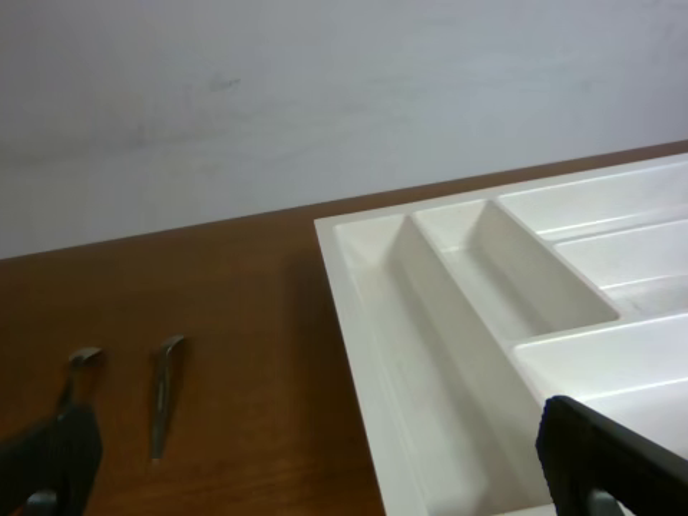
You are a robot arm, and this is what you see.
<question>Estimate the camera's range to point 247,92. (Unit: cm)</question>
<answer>53.6</answer>
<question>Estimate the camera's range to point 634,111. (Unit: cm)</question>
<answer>63.0</answer>
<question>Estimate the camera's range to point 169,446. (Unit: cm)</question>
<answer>29.8</answer>
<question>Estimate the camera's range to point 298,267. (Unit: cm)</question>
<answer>47.6</answer>
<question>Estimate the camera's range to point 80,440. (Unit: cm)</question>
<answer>8.6</answer>
